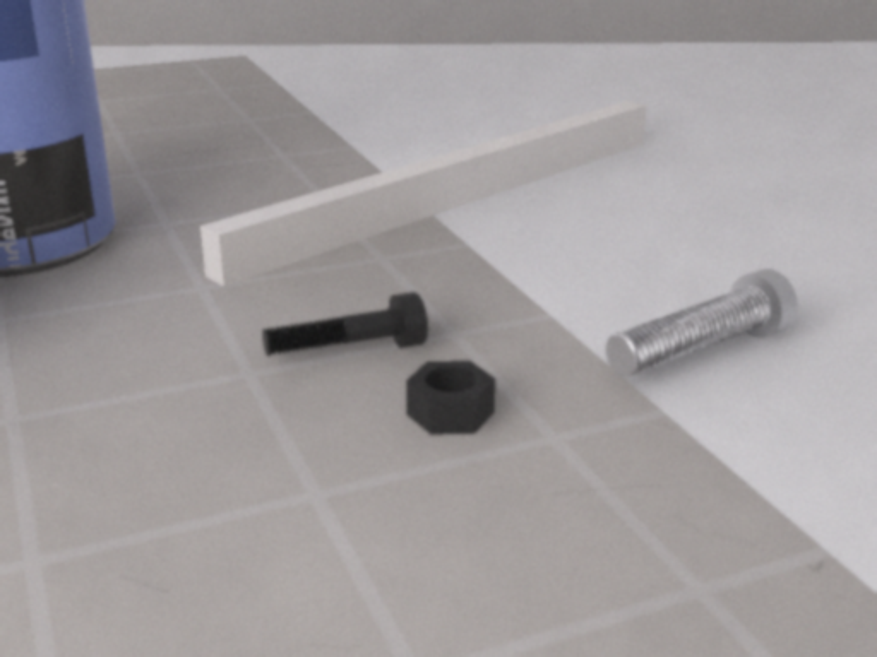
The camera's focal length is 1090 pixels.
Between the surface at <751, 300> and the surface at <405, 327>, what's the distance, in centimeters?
9.6
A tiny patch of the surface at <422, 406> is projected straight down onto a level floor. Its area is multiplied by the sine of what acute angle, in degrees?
1
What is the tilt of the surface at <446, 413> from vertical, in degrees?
0
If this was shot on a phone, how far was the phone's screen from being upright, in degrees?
27
